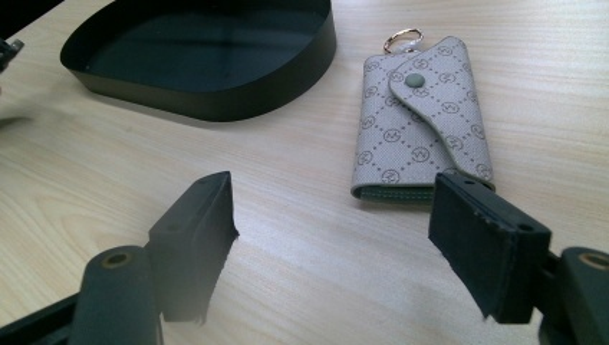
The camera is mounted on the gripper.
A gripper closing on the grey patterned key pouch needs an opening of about 6.2 centimeters.
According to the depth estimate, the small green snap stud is 17.1 centimeters from the camera.
